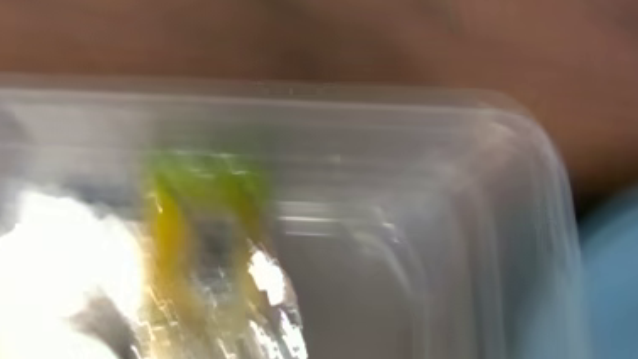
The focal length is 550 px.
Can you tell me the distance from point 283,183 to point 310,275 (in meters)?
0.04

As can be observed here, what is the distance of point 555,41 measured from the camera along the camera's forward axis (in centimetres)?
31.0

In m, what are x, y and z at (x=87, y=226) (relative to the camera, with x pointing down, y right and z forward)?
(0.020, -0.102, 0.229)

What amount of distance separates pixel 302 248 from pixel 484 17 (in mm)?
158

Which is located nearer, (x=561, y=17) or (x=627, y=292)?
(x=627, y=292)

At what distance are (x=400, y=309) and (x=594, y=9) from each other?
193mm

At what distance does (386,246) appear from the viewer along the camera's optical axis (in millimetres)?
260

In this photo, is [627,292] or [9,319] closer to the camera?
[9,319]

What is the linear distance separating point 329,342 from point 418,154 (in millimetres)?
101

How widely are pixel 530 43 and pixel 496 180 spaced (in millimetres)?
80

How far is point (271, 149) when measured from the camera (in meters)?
0.27

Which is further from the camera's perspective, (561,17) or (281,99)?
(561,17)

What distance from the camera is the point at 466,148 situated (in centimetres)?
28.3

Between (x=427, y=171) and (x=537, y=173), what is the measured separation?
53mm

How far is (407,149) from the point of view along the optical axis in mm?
278

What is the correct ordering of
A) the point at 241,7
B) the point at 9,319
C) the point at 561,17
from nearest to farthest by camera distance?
the point at 9,319
the point at 241,7
the point at 561,17

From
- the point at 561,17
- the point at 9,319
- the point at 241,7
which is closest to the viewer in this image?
the point at 9,319

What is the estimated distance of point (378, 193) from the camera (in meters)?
0.27

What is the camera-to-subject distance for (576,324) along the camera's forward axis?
0.854 ft

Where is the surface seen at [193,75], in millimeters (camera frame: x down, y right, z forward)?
(-53, -64, 279)

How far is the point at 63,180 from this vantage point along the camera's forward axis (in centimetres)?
24.5

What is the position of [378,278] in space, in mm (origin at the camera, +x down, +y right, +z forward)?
(45, 26, 255)

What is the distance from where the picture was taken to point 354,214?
10.37 inches
